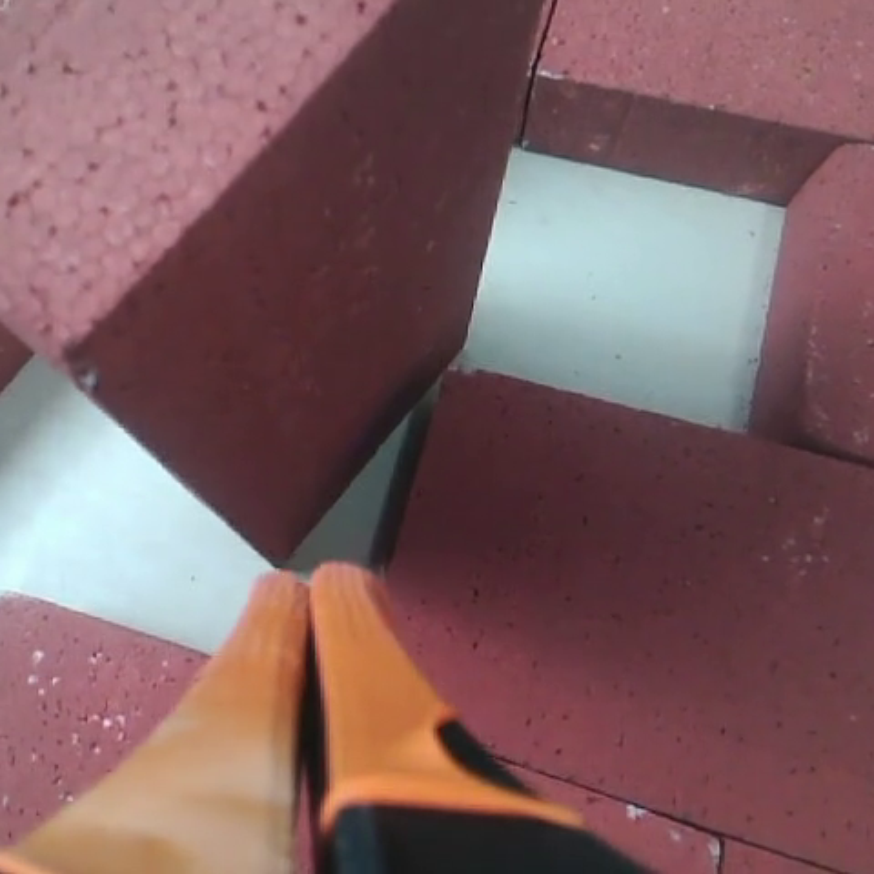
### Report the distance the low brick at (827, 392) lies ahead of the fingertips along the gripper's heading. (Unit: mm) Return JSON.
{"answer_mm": 174}

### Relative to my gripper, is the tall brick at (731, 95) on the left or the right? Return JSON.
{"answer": "right"}

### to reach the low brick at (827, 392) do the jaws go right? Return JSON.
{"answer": true}

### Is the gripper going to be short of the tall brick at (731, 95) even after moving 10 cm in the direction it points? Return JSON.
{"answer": true}

